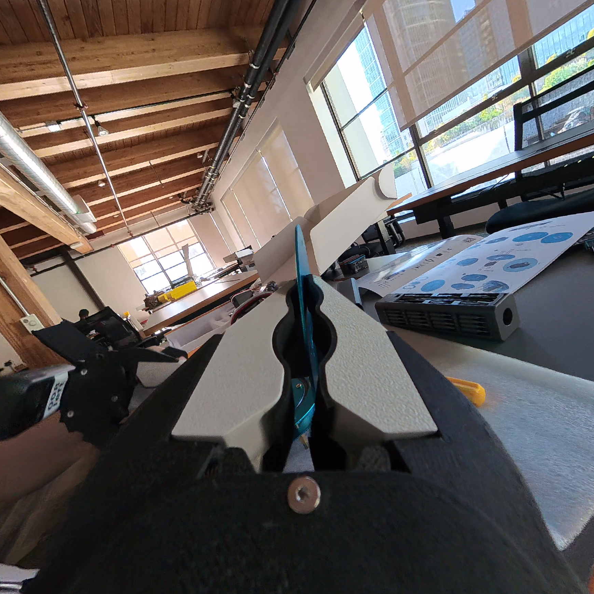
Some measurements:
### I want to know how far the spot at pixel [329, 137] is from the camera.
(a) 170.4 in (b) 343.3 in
(a) 170.4 in

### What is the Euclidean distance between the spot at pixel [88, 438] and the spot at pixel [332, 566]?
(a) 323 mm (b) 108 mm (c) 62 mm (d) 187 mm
(a) 323 mm

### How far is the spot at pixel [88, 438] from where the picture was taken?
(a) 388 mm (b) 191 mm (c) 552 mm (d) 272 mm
(d) 272 mm

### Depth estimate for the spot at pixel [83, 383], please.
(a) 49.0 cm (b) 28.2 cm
(b) 28.2 cm

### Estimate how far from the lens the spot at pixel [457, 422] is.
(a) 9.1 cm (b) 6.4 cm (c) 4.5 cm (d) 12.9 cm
(b) 6.4 cm

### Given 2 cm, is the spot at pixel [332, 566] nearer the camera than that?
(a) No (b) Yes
(a) No

